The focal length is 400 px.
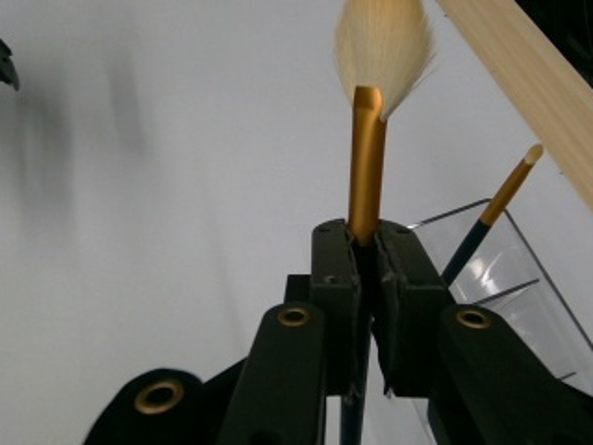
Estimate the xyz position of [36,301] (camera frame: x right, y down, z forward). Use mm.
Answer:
(-185, 56, 297)

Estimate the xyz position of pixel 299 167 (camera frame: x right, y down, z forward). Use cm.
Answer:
(0.3, -4.5, 32.9)

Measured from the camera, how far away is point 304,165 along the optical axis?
330 mm

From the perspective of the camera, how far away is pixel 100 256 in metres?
0.309

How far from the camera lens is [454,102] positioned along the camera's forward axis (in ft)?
1.139

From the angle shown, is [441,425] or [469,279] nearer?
[441,425]

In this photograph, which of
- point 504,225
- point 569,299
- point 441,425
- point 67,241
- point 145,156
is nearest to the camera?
point 441,425

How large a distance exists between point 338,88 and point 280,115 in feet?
0.196

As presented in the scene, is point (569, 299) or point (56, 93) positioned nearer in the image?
point (569, 299)

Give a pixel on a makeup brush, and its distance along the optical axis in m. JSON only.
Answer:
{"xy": [367, 177], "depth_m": 0.092}

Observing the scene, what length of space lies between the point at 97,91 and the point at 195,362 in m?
0.271

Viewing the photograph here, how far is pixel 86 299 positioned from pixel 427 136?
0.292 metres

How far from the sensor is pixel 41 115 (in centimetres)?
37.5

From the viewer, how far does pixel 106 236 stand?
1.038 feet

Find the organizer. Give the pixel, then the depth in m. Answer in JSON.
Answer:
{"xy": [529, 299], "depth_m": 0.267}

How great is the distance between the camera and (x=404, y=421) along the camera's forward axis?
0.786 ft

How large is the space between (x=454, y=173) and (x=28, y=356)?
33.4 centimetres

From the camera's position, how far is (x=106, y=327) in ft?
0.931

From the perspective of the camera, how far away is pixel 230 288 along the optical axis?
28.8cm
